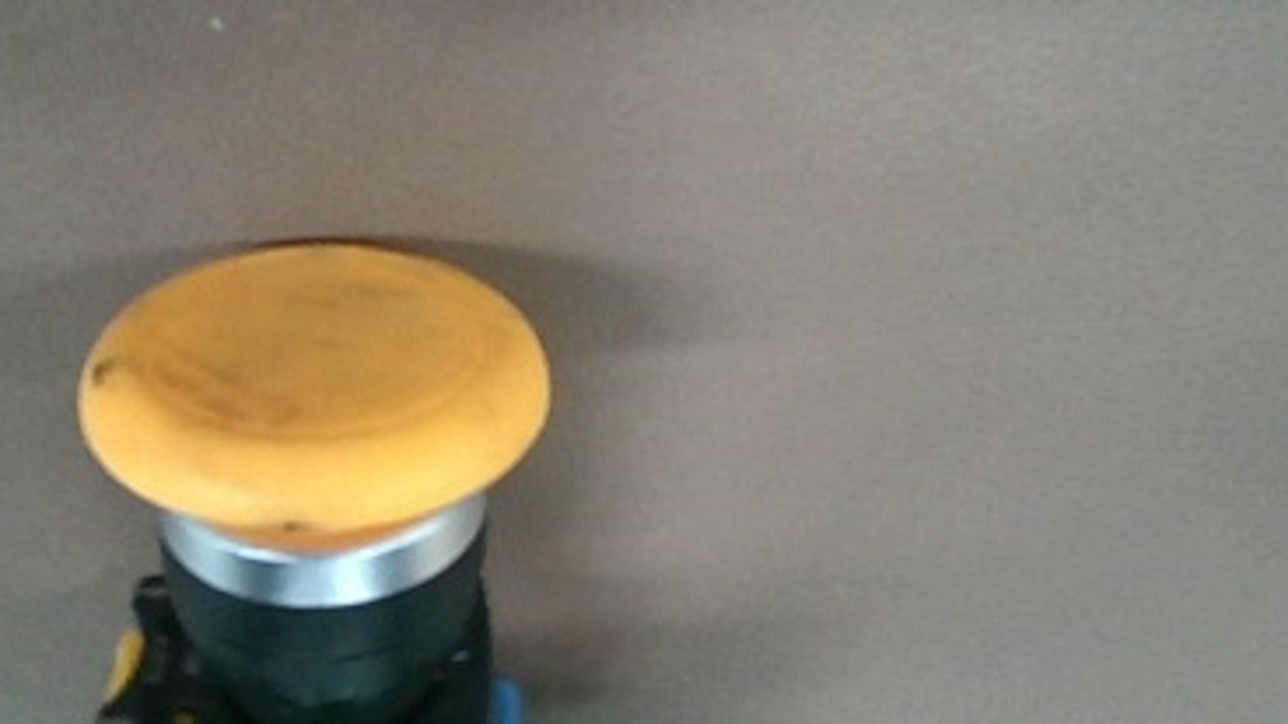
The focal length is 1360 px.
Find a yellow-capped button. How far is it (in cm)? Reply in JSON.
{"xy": [295, 393], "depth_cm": 10.8}
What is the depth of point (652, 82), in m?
0.123
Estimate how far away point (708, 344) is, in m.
0.137
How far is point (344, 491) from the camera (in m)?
0.105
